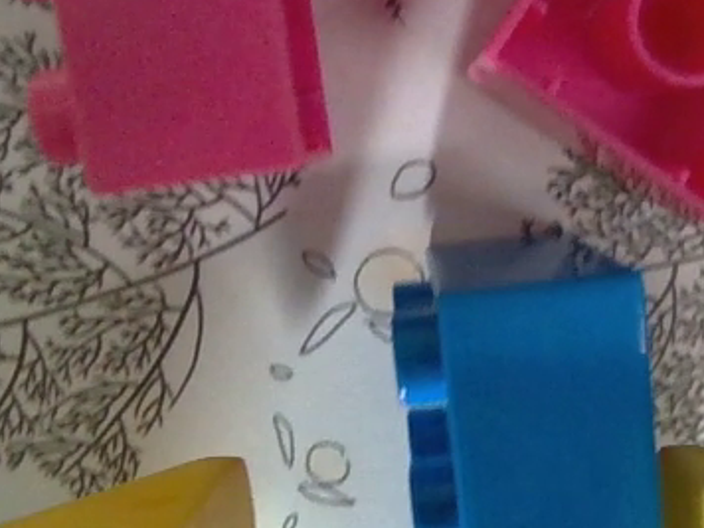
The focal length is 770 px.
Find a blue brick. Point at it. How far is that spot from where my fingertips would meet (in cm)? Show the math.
Where the fingertips would meet: at (452, 490), depth ~ 9.4 cm
Blue brick: at (546, 465), depth ~ 6.9 cm
Ahead = object depth - fingertip depth = 6.9 - 9.4 = -2.5 cm
Right of the fingertips ~ 0.8 cm
Down from the fingertips ~ -1.1 cm
Straight-line distance = sqrt(ahead**2 + right**2 + down**2) = sqrt((-2.5)**2 + 0.8**2 + (-1.1)**2) = 2.8 cm
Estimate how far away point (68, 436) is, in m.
0.100
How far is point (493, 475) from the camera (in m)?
0.069
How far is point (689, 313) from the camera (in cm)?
10.3
